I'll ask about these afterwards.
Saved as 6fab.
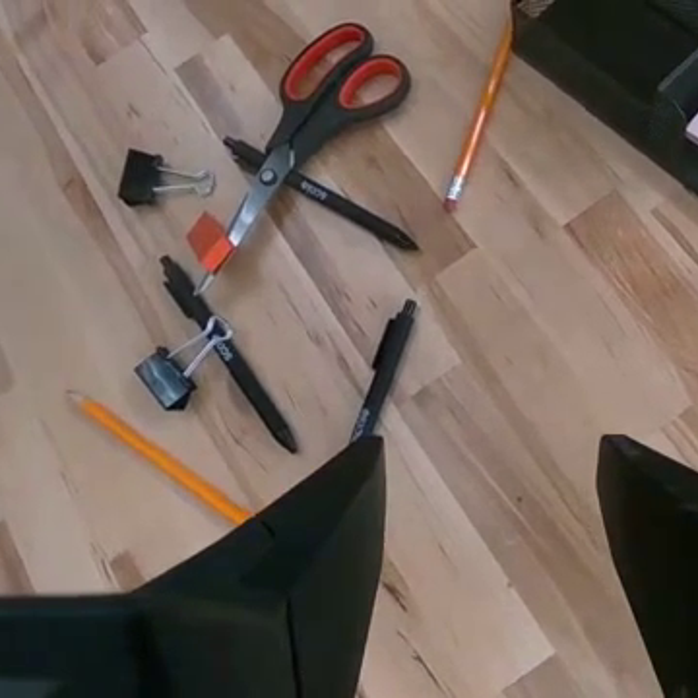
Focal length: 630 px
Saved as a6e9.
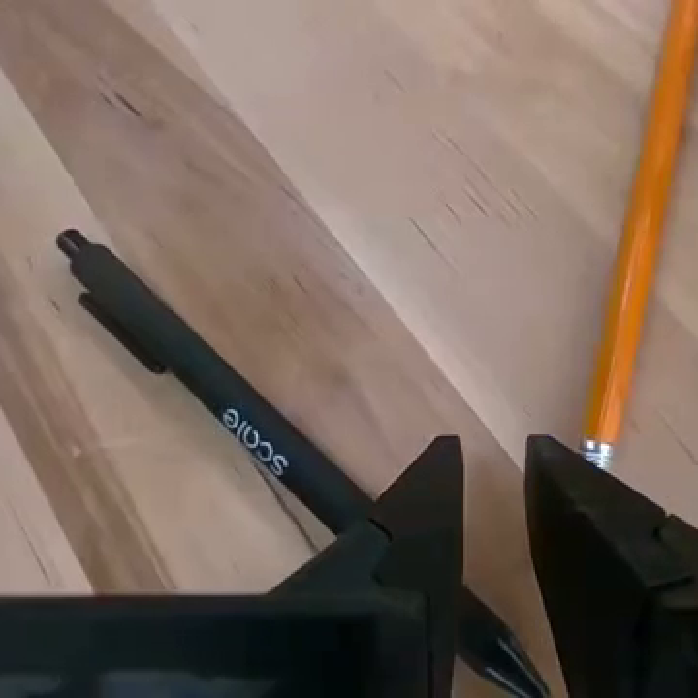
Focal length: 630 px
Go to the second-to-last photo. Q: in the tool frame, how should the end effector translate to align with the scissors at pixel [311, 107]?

0.090 m to the left / 0.060 m up.

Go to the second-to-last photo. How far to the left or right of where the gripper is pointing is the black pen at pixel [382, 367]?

0.043 m to the left.

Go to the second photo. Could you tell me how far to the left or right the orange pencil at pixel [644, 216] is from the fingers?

0.029 m to the right.

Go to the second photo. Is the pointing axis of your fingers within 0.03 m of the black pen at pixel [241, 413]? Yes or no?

No.

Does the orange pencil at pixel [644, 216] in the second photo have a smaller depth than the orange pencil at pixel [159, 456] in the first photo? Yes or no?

Yes.

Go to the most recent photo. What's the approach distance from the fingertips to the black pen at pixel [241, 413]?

Approximately 0.020 m.

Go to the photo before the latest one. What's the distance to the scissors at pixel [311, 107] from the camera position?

Approximately 0.375 m.

